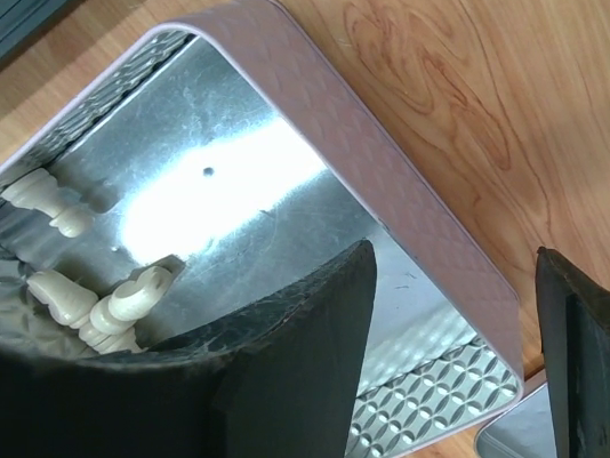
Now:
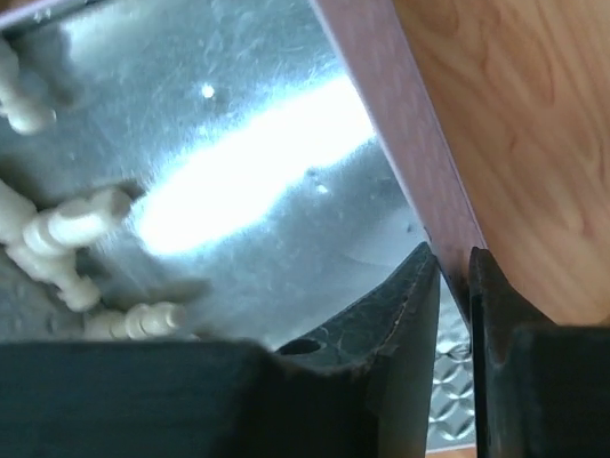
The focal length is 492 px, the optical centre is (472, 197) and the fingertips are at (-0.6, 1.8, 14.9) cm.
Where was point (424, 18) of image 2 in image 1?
[407, 102]
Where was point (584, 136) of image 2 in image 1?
[534, 195]
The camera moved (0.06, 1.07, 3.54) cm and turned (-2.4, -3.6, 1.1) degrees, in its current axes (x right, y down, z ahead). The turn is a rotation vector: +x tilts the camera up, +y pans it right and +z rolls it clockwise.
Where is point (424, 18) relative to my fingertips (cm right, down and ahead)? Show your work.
Match in image 1: (407, 102)
Lens distortion: small
Without the rotation = (407, 102) rotated by (2.4, 3.6, -1.1) degrees = (436, 82)
Disparity in y = 82 - 18 = 64 px
Pixels from centre = 82 - 197 = -115 px
Depth = (focal length · move down - pixels from centre · move ahead) / disparity = (492 · 1.07 - (-115) · 3.54) / 64 = (526.44 - (-407.1)) / 64 = 933.54 / 64 = 14.6 cm
Right of the camera = (x - centre x) · depth / focal length = (424 - 472) · 14.6 / 492 = -1.4 cm
Down from the camera = (y - centre y) · depth / focal length = (18 - 197) · 14.6 / 492 = -5.3 cm
Offset = (right, down, depth) - fingertips = (-1.4, -5.3, 14.6) - (-0.6, 1.8, 14.9) = (-0.8, -7.1, -0.3) cm
Between the fingers? no
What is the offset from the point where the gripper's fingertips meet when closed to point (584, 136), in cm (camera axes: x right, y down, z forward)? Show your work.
Match in image 1: (534, 195)
Lens distortion: small
Without the rotation = (534, 195) rotated by (2.4, 3.6, -1.1) degrees = (566, 173)
Disparity in y = 173 - 136 = 37 px
Pixels from centre = 173 - 197 = -24 px
Depth = (focal length · move down - pixels from centre · move ahead) / disparity = (492 · 1.07 - (-24) · 3.54) / 37 = (526.44 - (-84.96)) / 37 = 611.4 / 37 = 16.5 cm
Right of the camera = (x - centre x) · depth / focal length = (584 - 472) · 16.5 / 492 = 3.8 cm
Down from the camera = (y - centre y) · depth / focal length = (136 - 197) · 16.5 / 492 = -2.0 cm
Offset = (right, down, depth) - fingertips = (3.8, -2.0, 16.5) - (-0.6, 1.8, 14.9) = (4.4, -3.8, 1.6) cm
Between the fingers? no
